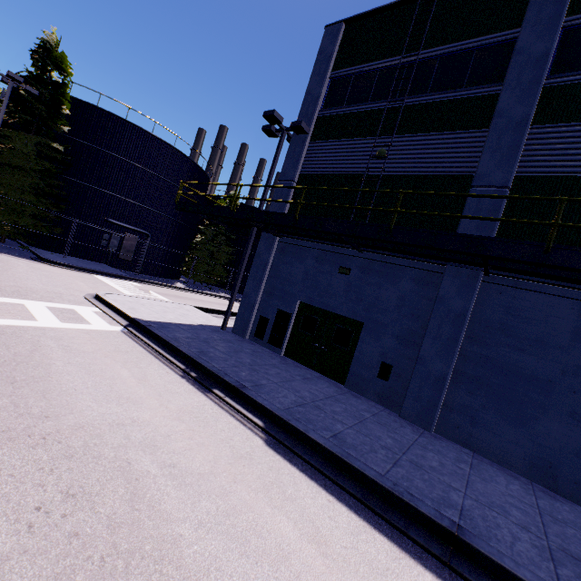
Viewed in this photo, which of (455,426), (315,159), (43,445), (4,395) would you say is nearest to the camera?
(43,445)

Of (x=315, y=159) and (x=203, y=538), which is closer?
(x=203, y=538)

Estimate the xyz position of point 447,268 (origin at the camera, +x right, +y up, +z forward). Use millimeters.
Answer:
(4809, 683, 8922)

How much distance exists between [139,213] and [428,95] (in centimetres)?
2429

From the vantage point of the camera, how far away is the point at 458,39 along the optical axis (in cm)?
1012

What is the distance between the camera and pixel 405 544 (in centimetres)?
425

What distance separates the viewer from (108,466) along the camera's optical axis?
3994 millimetres

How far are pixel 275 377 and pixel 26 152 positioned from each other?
75.7 ft

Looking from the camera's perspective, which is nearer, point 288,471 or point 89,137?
point 288,471

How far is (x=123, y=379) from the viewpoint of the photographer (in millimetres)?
6559

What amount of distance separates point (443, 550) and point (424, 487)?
118 centimetres

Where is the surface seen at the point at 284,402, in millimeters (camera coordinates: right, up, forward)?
(-149, -2837, 7352)

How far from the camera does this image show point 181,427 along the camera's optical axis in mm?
5414

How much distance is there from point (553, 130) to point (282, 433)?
1087 centimetres

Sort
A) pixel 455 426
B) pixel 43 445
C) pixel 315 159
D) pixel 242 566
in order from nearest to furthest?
pixel 242 566, pixel 43 445, pixel 455 426, pixel 315 159

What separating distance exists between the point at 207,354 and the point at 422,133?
34.8ft

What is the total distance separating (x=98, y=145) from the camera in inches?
930

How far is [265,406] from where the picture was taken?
6754 millimetres

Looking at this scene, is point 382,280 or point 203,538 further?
point 382,280

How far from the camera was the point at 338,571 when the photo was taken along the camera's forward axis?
11.5 ft

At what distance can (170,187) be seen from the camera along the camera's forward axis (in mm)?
27703

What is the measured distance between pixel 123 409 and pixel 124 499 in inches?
84.5

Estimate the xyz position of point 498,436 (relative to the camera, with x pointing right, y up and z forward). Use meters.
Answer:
(5.54, -3.87, 7.72)
